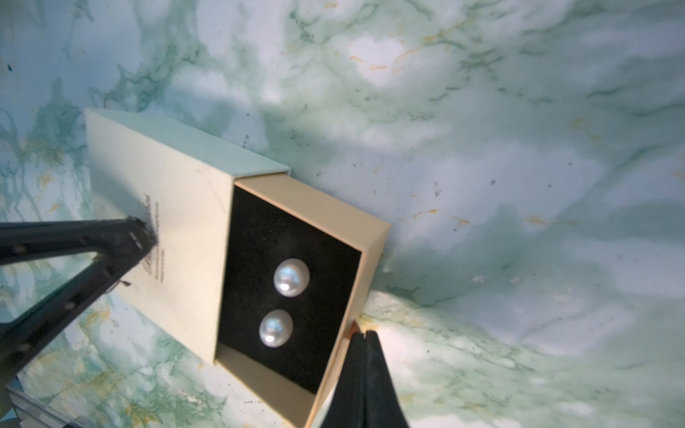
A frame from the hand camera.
please estimate depth for the cream sleeve near (166, 207)
1: 6.1 cm 2: 10.7 cm
2
Depth of pixel (610, 269) from the viewer?
1: 11.8 cm 2: 8.3 cm 3: 16.8 cm
2
Where along the depth axis is pixel (129, 151), counting from the camera?
1: 41.5 cm 2: 21.2 cm 3: 10.8 cm
3
What is the depth value of pixel (226, 93)?
1: 12.6 cm 2: 18.7 cm
1
depth from camera for pixel (453, 24)
1: 5.9 cm 2: 4.0 cm 3: 8.6 cm
3
What's the camera's distance to pixel (125, 100)?
1: 15.5 cm 2: 33.3 cm
1
Check whether the distance from the camera to pixel (353, 134) is below 4 cm.
1: No 2: Yes
1
Depth to pixel (388, 66), please.
1: 22.2 cm 2: 9.6 cm 3: 14.6 cm 4: 33.7 cm
2
